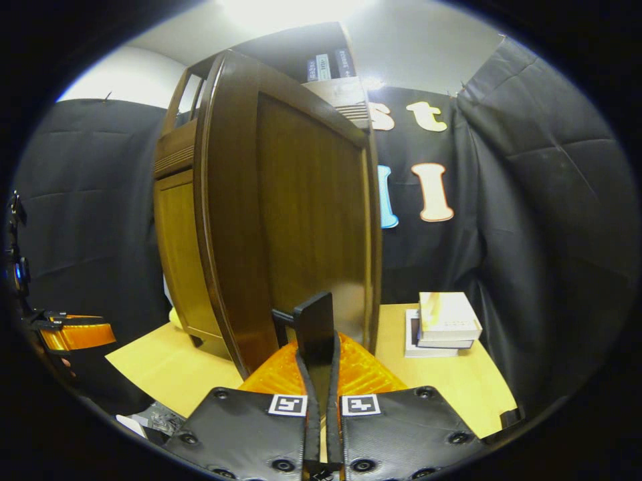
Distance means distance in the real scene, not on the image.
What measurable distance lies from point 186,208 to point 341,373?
490 millimetres

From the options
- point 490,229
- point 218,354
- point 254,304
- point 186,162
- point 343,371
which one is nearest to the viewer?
point 343,371

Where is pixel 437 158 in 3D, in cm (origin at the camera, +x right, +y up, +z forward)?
(56.2, 45.4, 85.6)

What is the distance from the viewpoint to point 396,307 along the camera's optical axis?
867 millimetres

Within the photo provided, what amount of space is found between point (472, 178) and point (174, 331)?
153.9 centimetres

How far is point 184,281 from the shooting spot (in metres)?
0.476

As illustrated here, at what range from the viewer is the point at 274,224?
0.502ft

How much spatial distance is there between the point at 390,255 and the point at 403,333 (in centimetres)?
42.6

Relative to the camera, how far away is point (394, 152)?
0.887m

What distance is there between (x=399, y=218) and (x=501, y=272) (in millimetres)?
559

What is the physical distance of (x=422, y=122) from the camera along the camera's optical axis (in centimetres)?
85.0

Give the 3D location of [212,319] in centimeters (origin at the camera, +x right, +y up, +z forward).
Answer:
(-29.0, -23.7, 48.1)

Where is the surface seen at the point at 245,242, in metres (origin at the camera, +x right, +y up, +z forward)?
(-0.048, -0.002, 0.130)

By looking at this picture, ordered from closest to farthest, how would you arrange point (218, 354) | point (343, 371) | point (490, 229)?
point (343, 371) < point (218, 354) < point (490, 229)

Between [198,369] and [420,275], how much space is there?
102.7 cm

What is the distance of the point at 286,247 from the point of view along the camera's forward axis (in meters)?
0.165

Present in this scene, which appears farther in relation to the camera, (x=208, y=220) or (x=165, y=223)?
(x=165, y=223)

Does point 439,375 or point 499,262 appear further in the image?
point 499,262

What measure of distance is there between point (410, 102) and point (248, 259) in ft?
4.037

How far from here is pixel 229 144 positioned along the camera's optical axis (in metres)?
0.110

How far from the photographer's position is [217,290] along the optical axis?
0.112 meters

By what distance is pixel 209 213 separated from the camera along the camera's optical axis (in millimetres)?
106

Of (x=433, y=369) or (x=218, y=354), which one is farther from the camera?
(x=218, y=354)
